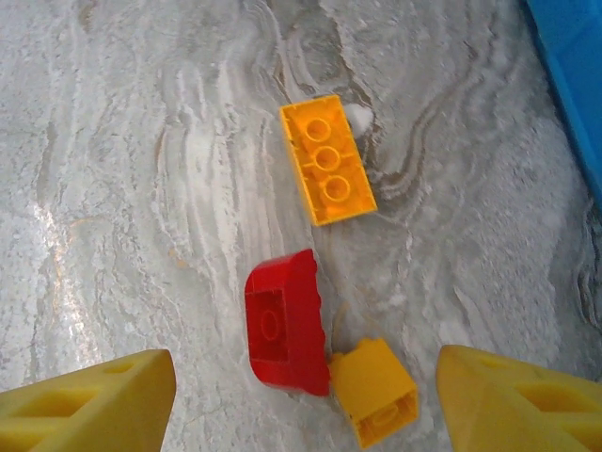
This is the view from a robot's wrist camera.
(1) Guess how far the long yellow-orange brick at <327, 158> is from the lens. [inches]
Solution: 7 in, roughly.
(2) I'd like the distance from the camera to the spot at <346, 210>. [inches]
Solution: 7 in, roughly.
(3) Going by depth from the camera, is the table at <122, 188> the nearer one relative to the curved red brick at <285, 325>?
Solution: No
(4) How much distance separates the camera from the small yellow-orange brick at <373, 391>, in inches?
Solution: I'd estimate 6 in.
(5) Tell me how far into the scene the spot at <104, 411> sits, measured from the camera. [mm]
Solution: Approximately 64 mm.
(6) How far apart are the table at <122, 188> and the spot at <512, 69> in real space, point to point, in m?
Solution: The distance is about 0.24 m.
